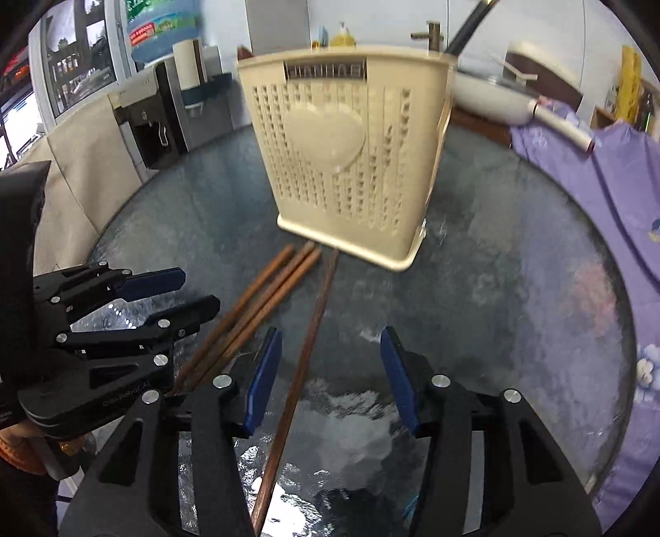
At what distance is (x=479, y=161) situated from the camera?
330mm

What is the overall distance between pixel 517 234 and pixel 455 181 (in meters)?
0.11

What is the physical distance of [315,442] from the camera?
12.3 cm

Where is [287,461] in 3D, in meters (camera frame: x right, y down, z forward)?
(-0.025, 0.114, 0.115)

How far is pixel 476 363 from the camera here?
5.68 inches

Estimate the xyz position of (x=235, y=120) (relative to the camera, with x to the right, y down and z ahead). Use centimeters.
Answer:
(-37.5, -57.9, 83.8)

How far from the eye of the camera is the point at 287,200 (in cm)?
21.4

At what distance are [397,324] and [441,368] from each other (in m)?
0.04

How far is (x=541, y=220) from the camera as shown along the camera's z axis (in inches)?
9.27

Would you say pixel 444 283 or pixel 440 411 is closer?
pixel 440 411

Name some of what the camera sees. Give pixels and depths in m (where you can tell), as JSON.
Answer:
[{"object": "white pan", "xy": [490, 103], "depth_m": 0.432}, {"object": "cream perforated utensil holder", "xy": [351, 161], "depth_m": 0.148}, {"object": "single chopstick", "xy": [305, 351], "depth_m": 0.162}, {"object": "round glass table", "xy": [515, 269]}]

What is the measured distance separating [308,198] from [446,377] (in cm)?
16.5

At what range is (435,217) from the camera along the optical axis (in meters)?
0.24

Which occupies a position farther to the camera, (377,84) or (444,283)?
(444,283)

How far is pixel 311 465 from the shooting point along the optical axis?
11.3cm

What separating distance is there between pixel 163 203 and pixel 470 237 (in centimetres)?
40.0

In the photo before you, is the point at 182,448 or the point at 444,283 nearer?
the point at 182,448

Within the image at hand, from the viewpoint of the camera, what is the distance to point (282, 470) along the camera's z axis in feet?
0.36
